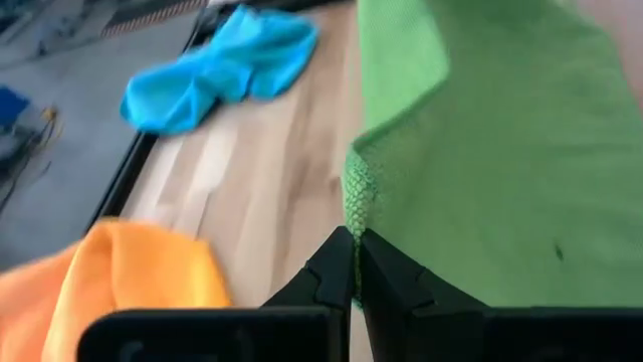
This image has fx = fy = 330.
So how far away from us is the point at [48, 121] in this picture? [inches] 101.0 in
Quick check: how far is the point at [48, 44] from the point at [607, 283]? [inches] 182.4 in
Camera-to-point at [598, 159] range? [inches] 9.7 in
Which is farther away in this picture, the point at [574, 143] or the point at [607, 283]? The point at [574, 143]
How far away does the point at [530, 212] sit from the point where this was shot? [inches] 9.5 in
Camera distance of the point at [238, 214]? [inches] 13.3 in
